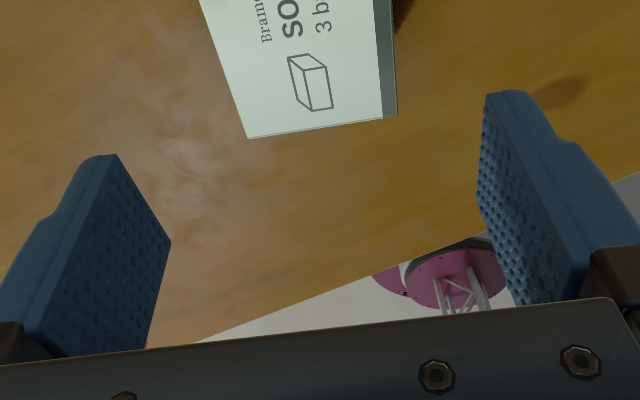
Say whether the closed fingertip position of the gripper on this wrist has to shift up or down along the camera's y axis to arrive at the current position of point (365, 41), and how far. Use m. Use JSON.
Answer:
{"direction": "up", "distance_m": 0.061}

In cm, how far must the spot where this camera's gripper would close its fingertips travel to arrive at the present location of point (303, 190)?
21.0

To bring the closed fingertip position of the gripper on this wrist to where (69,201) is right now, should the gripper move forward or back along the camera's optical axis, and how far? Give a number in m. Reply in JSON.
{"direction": "back", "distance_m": 0.021}

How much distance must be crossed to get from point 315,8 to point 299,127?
0.06 metres

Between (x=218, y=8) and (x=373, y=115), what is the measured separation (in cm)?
8.4

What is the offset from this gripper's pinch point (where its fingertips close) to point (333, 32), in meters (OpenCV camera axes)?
(0.009, -0.063, 0.062)

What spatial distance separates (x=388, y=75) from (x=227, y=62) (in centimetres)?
7.1

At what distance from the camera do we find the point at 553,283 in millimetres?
84

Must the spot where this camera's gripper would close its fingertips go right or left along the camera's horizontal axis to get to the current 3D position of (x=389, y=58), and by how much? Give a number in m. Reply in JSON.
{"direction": "right", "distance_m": 0.034}

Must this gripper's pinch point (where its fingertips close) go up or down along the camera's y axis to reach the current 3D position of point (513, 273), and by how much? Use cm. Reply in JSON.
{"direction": "down", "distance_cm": 2.4}

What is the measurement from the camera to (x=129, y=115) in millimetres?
290

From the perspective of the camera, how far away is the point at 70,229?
0.341ft

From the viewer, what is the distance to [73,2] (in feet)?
0.79

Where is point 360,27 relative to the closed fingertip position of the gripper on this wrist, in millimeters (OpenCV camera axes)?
(20, -65, 61)

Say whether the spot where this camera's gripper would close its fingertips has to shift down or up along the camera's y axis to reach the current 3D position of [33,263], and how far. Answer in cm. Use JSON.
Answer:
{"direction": "down", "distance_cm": 2.0}

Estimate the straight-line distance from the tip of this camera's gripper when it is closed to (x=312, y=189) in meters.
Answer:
0.21

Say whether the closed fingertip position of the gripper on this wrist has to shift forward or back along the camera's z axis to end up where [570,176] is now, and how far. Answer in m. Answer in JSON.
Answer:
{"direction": "back", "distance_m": 0.043}

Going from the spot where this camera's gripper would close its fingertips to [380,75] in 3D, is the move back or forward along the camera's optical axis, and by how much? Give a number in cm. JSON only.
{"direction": "forward", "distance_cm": 7.7}

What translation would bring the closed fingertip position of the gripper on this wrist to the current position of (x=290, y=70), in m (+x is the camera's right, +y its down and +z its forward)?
(-0.009, -0.051, 0.074)

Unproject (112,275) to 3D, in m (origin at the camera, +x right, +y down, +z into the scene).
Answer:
(-0.050, 0.018, 0.113)
